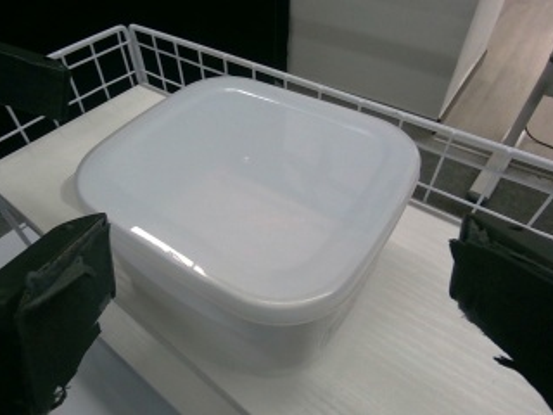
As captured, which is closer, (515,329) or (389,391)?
(515,329)

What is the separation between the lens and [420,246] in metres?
0.205

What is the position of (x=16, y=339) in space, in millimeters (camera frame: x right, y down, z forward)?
(-36, 18, 49)

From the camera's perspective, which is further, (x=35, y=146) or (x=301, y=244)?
(x=35, y=146)

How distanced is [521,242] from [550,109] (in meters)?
2.158

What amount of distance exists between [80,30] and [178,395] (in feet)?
3.484

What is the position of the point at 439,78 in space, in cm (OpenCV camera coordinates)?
(63.5, -50.4, 151.1)

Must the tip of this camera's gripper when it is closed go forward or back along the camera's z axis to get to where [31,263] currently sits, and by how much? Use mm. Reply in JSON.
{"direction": "back", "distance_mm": 55}

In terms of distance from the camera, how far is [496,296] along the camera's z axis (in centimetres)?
8.2

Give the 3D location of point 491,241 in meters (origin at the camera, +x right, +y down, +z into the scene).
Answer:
(0.046, 0.007, 0.084)

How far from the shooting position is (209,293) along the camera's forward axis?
0.381ft

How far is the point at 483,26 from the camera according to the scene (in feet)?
5.204

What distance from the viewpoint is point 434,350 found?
0.547 feet

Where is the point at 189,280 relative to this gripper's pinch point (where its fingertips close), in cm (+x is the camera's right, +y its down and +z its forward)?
(-2.9, 1.7, 0.7)

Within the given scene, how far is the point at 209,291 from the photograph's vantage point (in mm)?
116

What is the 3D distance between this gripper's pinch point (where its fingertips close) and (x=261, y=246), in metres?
0.015

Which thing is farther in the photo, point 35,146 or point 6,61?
point 35,146

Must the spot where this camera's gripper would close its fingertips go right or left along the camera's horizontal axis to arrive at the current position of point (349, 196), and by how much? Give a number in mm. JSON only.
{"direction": "right", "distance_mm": 26}

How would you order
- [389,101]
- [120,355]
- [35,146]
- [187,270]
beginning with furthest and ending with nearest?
[389,101] > [120,355] > [35,146] > [187,270]

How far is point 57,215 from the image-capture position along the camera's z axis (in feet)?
0.715

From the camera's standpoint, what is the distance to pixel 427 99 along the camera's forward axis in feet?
5.219

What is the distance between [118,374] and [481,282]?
35.9 centimetres

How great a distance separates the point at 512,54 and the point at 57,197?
254.3 cm

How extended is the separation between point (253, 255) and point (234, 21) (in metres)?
1.463

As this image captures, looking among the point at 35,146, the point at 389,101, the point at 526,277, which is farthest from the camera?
the point at 389,101

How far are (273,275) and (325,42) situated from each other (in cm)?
174.1

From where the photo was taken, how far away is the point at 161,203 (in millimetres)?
137
